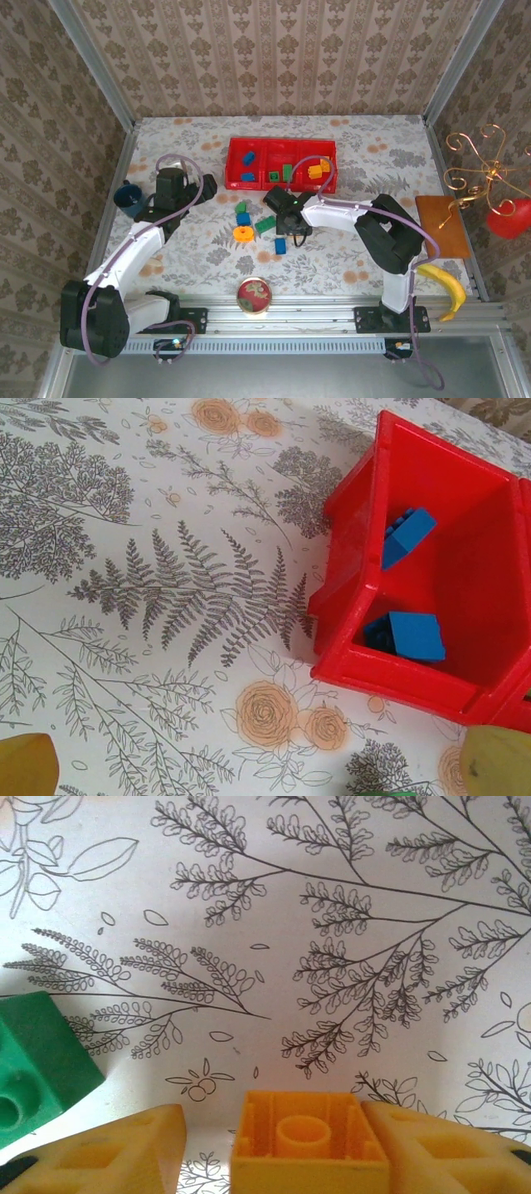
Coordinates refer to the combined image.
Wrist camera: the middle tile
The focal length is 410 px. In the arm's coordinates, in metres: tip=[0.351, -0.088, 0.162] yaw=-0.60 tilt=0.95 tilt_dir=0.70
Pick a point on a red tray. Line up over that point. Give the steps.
Red tray: pixel (435, 674)
Where the gripper would land: (163, 778)
Error right in the picture ≈ 0.152 m
Error up in the picture ≈ 0.056 m
Picture right, in the arm's axes = (cos(yaw), sin(yaw)) = (cos(-0.60), sin(-0.60)) = (0.825, -0.565)
Picture up, in the arm's axes = (-sin(yaw), cos(yaw)) = (0.565, 0.825)
Move = error right × picture right + error up × picture up = 0.152 × (0.825, -0.565) + 0.056 × (0.565, 0.825) = (0.157, -0.040) m
New position = tip + move = (0.351, -0.088) + (0.157, -0.040) = (0.508, -0.128) m
Distance to move = √(0.157² + (-0.040)²) = 0.162 m
Lined up before moving (within 0.02 m)? 0.162 ≥ 0.02, so no
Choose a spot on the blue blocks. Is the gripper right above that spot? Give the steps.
Blue blocks: pixel (413, 635)
Where the gripper would land: (163, 778)
Error right in the picture ≈ 0.150 m
Error up in the picture ≈ 0.084 m
Picture right, in the arm's axes = (cos(yaw), sin(yaw)) = (cos(-0.60), sin(-0.60)) = (0.825, -0.565)
Picture up, in the arm's axes = (-sin(yaw), cos(yaw)) = (0.565, 0.825)
Move = error right × picture right + error up × picture up = 0.150 × (0.825, -0.565) + 0.084 × (0.565, 0.825) = (0.171, -0.015) m
New position = tip + move = (0.351, -0.088) + (0.171, -0.015) = (0.522, -0.103) m
Distance to move = √(0.171² + (-0.015)²) = 0.172 m
Lined up (within 0.02 m)? 0.172 ≥ 0.02, so no
